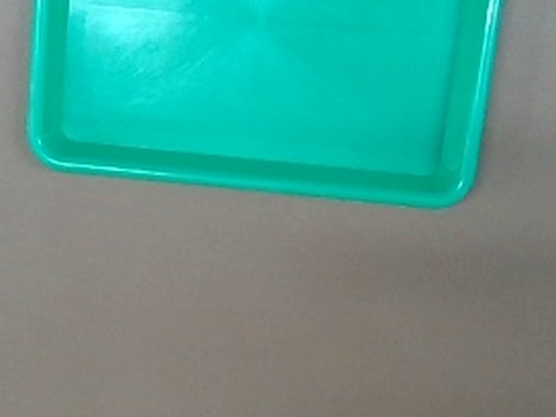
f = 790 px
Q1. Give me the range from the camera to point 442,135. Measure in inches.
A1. 24.3 inches

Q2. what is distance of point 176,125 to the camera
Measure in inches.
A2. 24.0 inches

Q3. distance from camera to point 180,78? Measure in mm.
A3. 601 millimetres

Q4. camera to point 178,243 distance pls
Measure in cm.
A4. 62.9 centimetres

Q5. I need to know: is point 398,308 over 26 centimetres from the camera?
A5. yes

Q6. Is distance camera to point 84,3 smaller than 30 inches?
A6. yes

